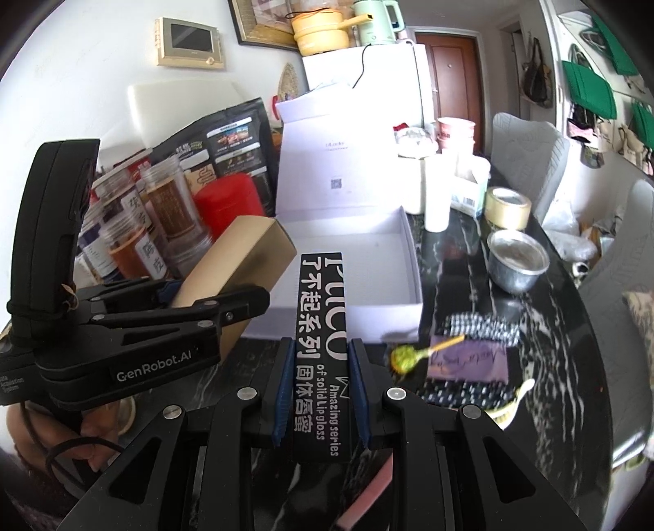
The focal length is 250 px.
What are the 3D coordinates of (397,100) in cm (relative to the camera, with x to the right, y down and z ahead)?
(30.5, -71.5, 78.7)

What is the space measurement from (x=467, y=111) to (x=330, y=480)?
4.109m

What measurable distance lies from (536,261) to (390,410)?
352 mm

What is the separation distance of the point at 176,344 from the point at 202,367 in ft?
0.055

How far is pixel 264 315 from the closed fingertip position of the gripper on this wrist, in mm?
163

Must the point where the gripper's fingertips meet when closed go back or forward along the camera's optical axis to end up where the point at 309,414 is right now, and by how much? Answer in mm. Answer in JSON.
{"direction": "back", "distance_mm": 34}

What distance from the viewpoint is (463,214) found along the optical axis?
17.38 inches

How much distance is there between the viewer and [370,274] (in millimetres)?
356

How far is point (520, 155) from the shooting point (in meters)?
0.508

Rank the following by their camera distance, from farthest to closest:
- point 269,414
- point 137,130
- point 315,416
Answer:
point 137,130, point 315,416, point 269,414

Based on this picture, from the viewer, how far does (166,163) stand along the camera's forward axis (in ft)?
0.811

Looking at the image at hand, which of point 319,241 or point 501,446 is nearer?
point 501,446

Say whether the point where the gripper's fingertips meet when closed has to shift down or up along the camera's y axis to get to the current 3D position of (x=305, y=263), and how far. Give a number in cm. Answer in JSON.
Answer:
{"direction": "up", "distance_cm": 4.6}

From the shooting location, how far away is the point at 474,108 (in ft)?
8.190

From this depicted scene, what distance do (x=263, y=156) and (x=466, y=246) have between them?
1.284 ft

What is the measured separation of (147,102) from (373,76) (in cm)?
81.8

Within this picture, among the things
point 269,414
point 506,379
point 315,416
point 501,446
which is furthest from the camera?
point 506,379

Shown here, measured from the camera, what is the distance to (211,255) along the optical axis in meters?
0.166

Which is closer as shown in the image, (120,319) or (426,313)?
(120,319)

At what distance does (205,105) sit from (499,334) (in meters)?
0.731

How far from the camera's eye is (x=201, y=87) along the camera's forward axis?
17.55 inches

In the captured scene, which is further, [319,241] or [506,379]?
[319,241]

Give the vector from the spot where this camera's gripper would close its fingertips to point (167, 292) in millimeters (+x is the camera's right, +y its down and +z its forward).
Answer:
(-110, -27, 25)

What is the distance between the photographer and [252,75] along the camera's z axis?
61.9 cm

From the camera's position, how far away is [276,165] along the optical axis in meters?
0.443

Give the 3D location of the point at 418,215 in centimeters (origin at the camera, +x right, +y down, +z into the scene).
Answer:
(19.2, -12.5, 46.0)

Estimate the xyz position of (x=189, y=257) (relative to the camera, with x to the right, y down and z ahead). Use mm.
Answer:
(-176, -28, 304)
